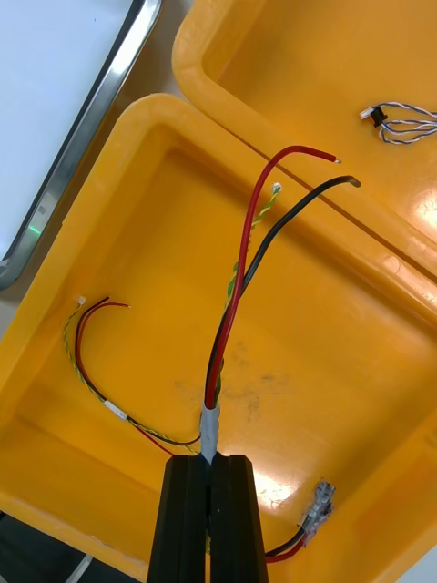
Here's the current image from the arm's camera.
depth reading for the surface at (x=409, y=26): 22.9 centimetres
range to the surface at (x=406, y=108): 24.1 centimetres
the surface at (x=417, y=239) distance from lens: 20.4 centimetres
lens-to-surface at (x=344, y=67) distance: 23.6 centimetres
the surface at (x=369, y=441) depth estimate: 31.4 centimetres
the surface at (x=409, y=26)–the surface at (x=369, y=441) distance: 31.4 centimetres
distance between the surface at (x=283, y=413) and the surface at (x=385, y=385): 8.8 centimetres
